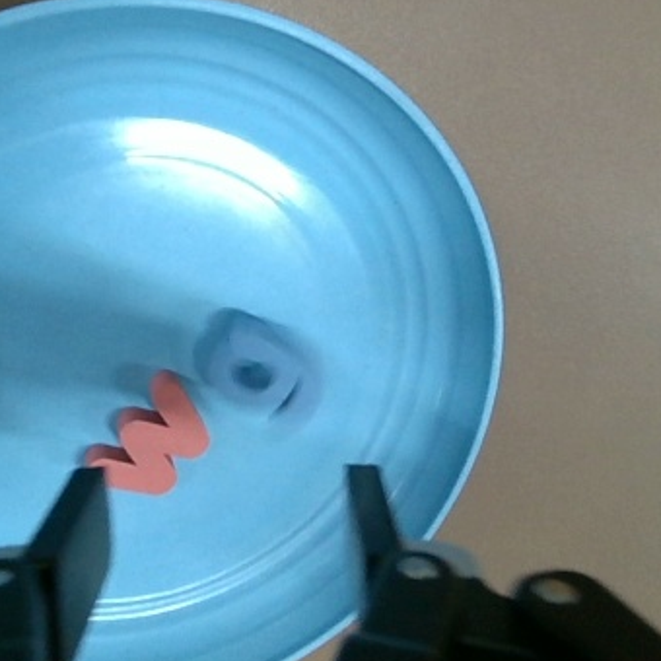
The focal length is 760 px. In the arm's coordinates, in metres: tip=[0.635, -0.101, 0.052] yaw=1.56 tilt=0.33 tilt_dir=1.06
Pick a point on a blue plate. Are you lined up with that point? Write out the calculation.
Blue plate: at (84, 177)
Going straight down, the gripper lands at: (186, 400)
Error right in the picture ≈ -0.023 m
Error up in the picture ≈ 0.063 m
Picture right, in the arm's axes = (cos(yaw), sin(yaw)) = (cos(1.56), sin(1.56)) = (0.011, 1.000)
Picture up, in the arm's axes = (-sin(yaw), cos(yaw)) = (-1.000, 0.011)
Move = error right × picture right + error up × picture up = -0.023 × (0.011, 1.000) + 0.063 × (-1.000, 0.011) = (-0.063, -0.022) m
New position = tip + move = (0.635, -0.101) + (-0.063, -0.022) = (0.572, -0.123) m
Distance to move = √((-0.063)² + (-0.022)²) = 0.067 m
Lined up (within 0.02 m)? 0.067 ≥ 0.02, so no
